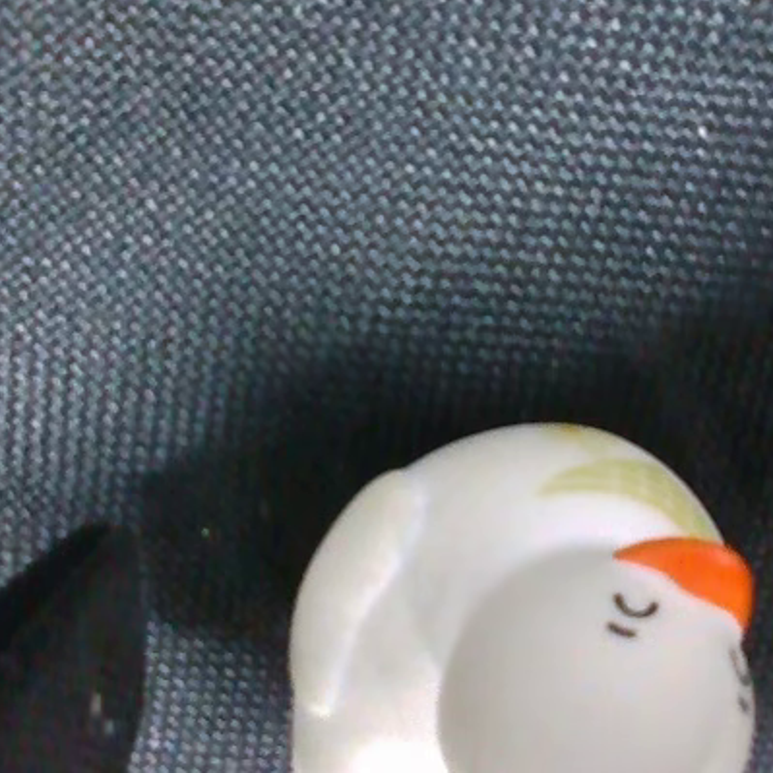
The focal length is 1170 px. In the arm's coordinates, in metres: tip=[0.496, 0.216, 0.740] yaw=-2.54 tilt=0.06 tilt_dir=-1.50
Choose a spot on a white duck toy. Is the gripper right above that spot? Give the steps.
White duck toy: pixel (508, 618)
Going straight down, the gripper lands at: (485, 601)
Gap right in the picture ≈ 0.000 m
Gap up in the picture ≈ 0.011 m
Picture right, in the arm's axes = (cos(yaw), sin(yaw)) = (cos(-2.54), sin(-2.54)) = (-0.824, -0.566)
Picture up, in the arm's axes = (-sin(yaw), cos(yaw)) = (0.566, -0.824)
Move = gap right × picture right + gap up × picture up = 0.000 × (-0.824, -0.566) + 0.011 × (0.566, -0.824) = (0.006, -0.009) m
New position = tip + move = (0.496, 0.216) + (0.006, -0.009) = (0.502, 0.207) m
Distance to move = √(0.006² + (-0.009)²) = 0.011 m
Lined up (within 0.02 m)? 0.011 < 0.02, so yes
